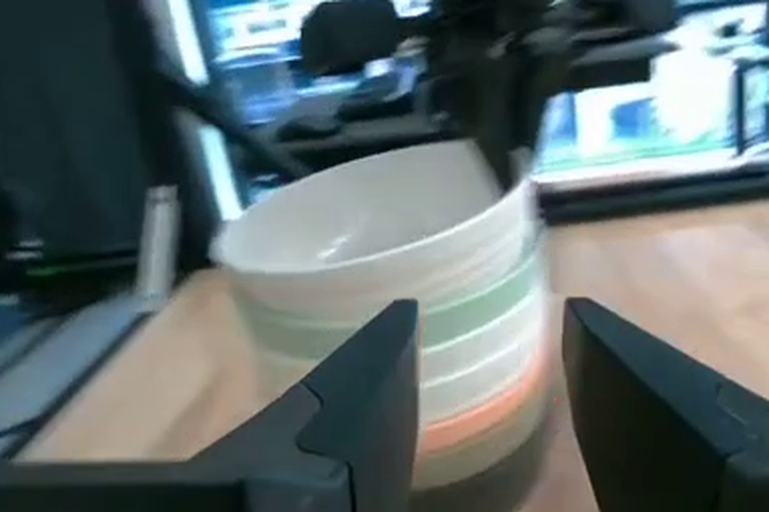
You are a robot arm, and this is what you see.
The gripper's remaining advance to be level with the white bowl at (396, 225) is 24.1 centimetres.
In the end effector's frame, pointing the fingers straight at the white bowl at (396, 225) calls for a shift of 3.3 centimetres left and 7.8 centimetres down.
